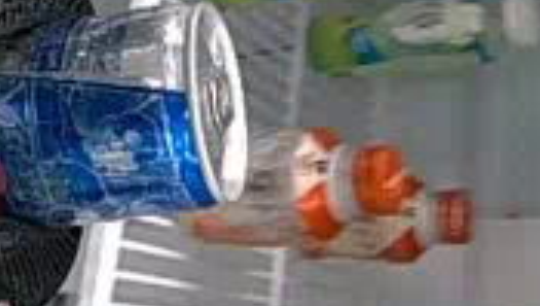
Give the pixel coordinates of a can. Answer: x=75, y=119
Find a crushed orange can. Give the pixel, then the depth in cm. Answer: I don't see the crushed orange can anywhere in the frame.
